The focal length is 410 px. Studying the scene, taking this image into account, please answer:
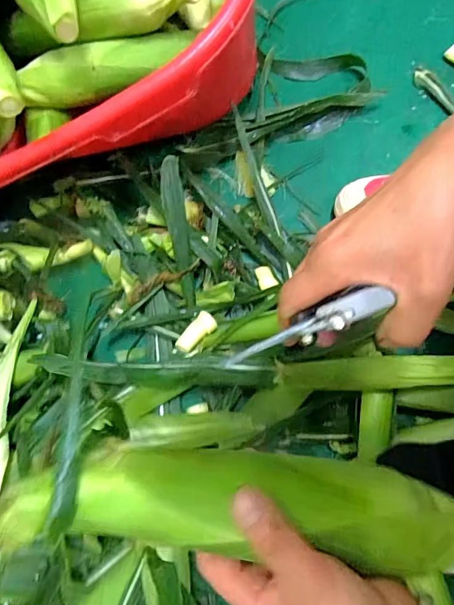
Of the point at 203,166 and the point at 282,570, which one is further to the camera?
the point at 203,166

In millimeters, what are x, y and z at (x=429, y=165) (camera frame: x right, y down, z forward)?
(108, -73, 211)

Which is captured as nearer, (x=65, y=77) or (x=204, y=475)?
(x=204, y=475)

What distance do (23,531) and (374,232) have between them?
0.788ft

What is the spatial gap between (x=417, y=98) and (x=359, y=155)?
0.124 meters

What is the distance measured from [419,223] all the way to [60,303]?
0.438m

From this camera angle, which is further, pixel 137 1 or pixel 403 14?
pixel 403 14

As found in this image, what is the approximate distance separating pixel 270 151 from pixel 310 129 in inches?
2.58

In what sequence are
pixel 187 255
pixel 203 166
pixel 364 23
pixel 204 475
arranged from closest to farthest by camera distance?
pixel 204 475
pixel 187 255
pixel 203 166
pixel 364 23

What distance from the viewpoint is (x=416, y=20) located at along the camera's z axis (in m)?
0.588

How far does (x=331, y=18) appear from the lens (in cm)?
60.9

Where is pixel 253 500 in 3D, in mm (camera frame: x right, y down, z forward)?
(14, 100, 226)

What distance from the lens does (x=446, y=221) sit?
0.665ft

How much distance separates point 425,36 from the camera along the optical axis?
0.578m

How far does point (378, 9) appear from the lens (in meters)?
0.595

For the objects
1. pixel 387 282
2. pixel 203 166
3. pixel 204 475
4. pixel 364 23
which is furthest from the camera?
pixel 364 23

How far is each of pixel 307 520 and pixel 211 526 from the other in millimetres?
53

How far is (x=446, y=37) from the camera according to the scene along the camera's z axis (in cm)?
57.6

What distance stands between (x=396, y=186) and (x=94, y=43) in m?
0.344

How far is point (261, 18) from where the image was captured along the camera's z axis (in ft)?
1.974

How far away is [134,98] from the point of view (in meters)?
0.362

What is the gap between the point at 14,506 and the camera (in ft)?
0.763

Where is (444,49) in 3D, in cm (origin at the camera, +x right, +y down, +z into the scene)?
(32.6, -38.0, 57.4)
